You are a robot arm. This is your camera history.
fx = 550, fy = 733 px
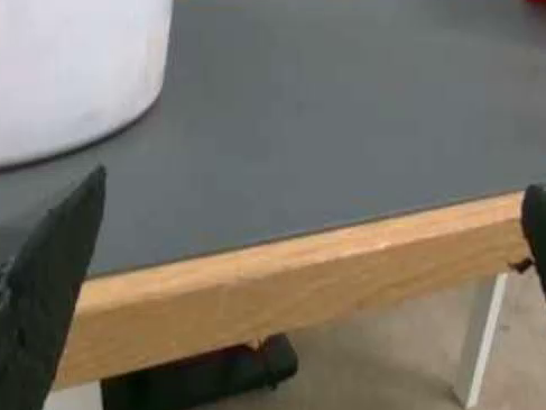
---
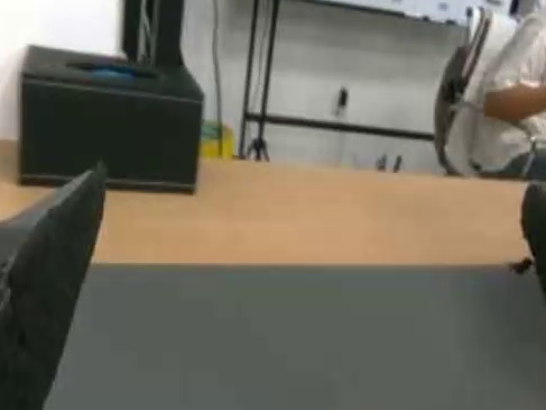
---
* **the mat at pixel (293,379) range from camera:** 43.1 cm
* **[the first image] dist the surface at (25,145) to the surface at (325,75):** 21.1 cm
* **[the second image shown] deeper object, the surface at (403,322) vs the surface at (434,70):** the surface at (434,70)
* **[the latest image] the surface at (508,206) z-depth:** 86.2 cm
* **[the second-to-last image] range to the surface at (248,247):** 24.1 cm
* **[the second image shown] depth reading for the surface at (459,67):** 237.8 cm
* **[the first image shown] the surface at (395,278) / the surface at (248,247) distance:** 7.4 cm
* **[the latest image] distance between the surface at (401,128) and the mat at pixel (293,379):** 348.6 cm
